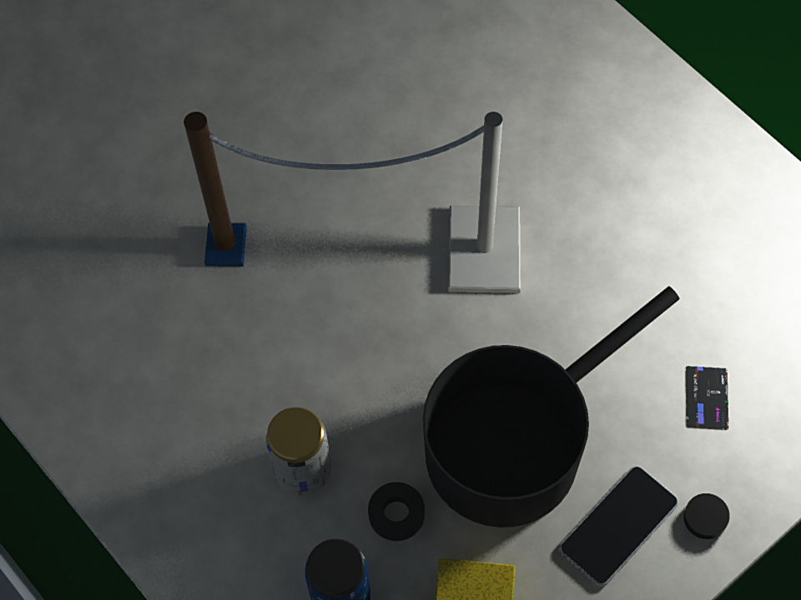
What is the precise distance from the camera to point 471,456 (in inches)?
77.94

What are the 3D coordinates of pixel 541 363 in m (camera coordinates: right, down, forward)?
(0.175, 0.079, 1.935)

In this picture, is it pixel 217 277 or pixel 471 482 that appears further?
pixel 217 277

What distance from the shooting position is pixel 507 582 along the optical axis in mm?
1877

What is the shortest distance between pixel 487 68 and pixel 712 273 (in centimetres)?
44.2

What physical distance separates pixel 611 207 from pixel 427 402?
43.3cm

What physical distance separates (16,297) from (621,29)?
93.7 cm

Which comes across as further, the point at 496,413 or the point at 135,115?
the point at 135,115

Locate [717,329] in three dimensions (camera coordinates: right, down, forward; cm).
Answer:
(41.7, 3.9, 205.6)

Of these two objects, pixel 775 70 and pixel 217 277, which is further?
pixel 775 70

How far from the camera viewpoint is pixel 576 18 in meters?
2.28

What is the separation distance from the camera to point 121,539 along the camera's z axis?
194.3cm

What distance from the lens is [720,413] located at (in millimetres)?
2003

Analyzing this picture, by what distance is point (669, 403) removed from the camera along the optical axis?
6.598ft

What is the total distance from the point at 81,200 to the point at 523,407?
676mm

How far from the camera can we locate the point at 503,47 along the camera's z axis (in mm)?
2259

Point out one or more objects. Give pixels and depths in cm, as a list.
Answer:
- jar (337, 572): 178.5 cm
- cap (706, 516): 192.8 cm

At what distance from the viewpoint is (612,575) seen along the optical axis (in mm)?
1905
